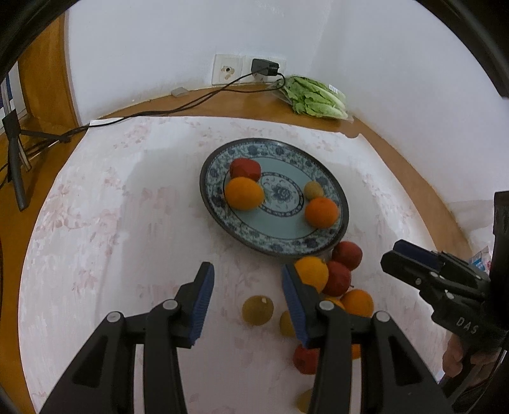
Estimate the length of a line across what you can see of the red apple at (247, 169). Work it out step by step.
True span ~ 3.4 cm
Opposite edges: (229, 167), (260, 171)
Span in the image = sqrt((260 - 229)**2 + (171 - 167)**2) = 31 px
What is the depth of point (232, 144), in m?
0.24
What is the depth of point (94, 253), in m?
0.14
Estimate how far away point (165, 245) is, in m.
0.17
